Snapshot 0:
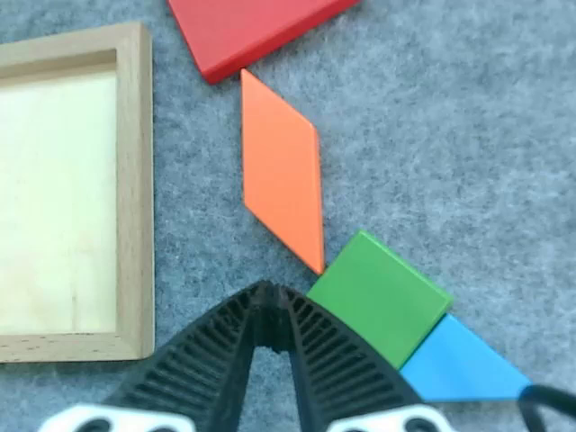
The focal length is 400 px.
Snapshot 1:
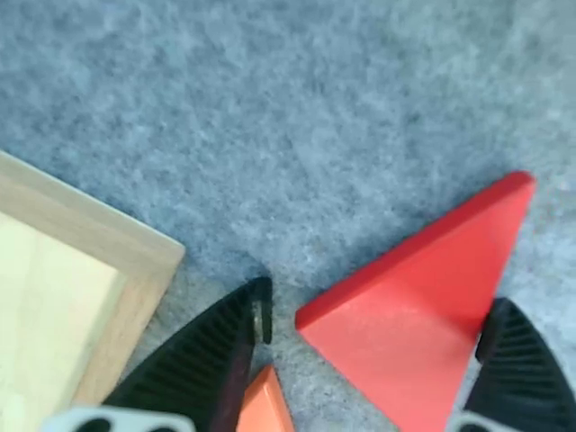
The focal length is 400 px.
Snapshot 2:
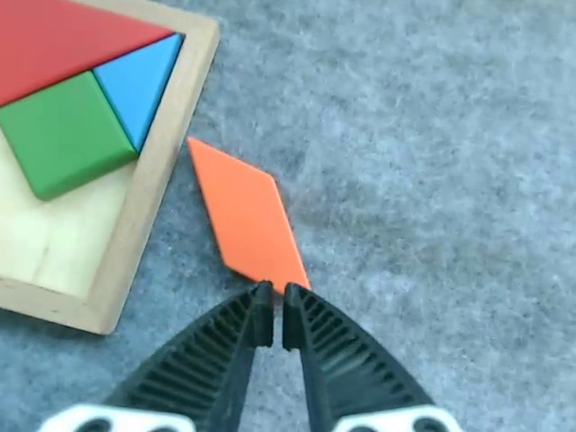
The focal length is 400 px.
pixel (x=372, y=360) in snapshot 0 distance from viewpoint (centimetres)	9
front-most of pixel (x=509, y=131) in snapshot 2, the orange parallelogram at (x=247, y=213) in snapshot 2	orange parallelogram at (x=247, y=213) in snapshot 2
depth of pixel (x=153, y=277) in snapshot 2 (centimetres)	14
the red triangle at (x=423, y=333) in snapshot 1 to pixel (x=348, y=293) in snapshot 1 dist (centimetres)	2
